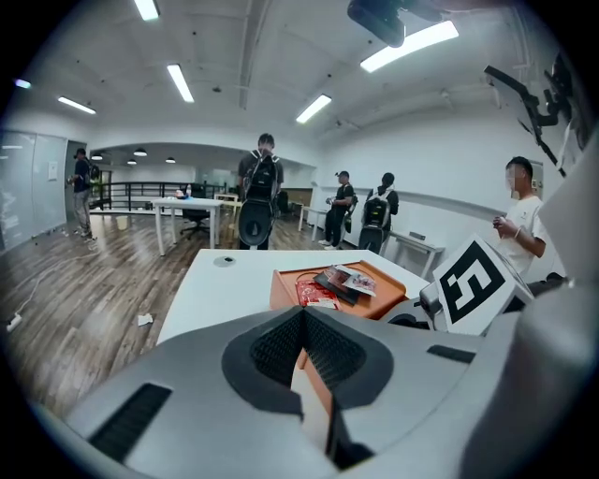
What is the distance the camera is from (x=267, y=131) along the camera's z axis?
11.627 ft

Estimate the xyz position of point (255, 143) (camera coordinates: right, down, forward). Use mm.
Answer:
(-1339, -2760, 3590)

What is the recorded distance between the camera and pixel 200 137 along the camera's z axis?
2.915 meters

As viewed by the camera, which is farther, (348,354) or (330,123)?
(330,123)

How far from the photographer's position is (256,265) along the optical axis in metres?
0.404

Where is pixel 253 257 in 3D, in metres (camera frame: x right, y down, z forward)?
(-0.158, 0.065, 0.443)

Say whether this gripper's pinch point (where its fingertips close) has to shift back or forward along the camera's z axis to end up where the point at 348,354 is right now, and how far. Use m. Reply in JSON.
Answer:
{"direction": "back", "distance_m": 0.049}

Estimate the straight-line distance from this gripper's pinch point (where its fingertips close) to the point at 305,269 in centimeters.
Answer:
16.4

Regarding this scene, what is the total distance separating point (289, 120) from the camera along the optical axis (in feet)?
11.539

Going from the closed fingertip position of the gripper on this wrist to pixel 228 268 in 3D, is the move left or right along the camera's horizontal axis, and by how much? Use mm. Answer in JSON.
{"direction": "left", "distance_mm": 205}

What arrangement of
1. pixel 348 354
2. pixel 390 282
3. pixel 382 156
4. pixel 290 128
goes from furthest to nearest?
pixel 290 128 → pixel 382 156 → pixel 390 282 → pixel 348 354

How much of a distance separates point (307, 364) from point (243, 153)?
5574 millimetres

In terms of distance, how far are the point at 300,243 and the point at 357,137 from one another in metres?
3.081

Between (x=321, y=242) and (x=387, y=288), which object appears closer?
(x=387, y=288)

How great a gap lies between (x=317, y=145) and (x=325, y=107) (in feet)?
5.427

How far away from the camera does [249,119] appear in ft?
10.538

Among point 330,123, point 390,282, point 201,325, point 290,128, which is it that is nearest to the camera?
point 201,325

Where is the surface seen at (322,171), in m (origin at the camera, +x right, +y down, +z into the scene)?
(0.694, -2.221, 4.468)

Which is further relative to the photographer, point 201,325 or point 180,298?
point 180,298

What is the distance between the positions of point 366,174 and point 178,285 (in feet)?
12.504

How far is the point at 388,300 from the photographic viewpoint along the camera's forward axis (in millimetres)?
216

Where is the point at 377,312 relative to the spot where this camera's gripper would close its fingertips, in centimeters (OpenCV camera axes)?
(11.1, 6.4, 8.1)

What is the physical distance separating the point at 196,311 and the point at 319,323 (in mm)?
244

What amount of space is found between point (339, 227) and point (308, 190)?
3051mm

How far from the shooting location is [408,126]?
1.910 metres

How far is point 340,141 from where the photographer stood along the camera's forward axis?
3639 millimetres

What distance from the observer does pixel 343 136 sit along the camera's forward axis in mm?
3482
